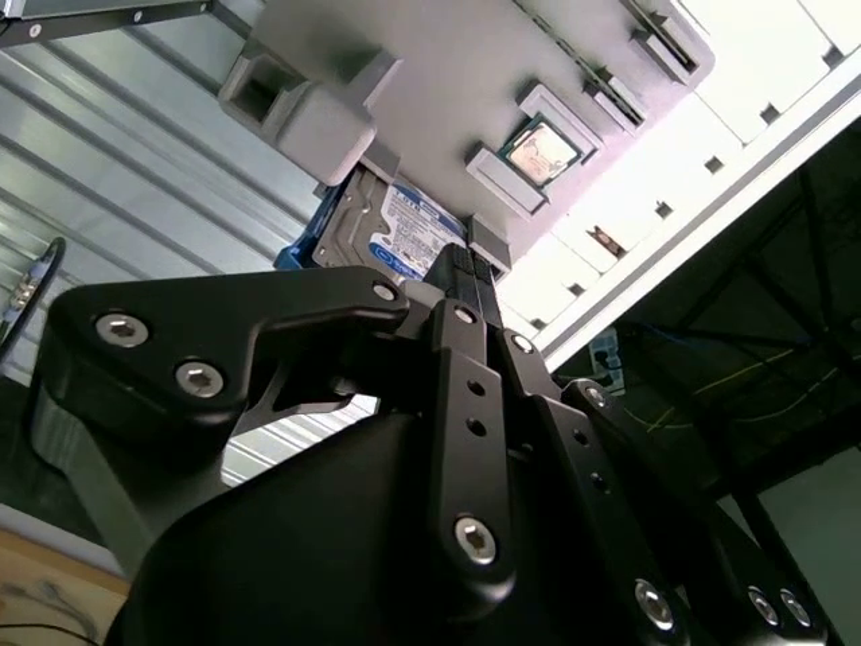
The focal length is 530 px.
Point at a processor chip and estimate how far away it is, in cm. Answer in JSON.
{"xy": [540, 154], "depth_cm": 32.5}
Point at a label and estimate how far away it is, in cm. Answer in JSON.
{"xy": [420, 222], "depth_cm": 30.8}
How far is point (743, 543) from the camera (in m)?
0.094
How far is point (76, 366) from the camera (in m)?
0.067
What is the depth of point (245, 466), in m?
0.519
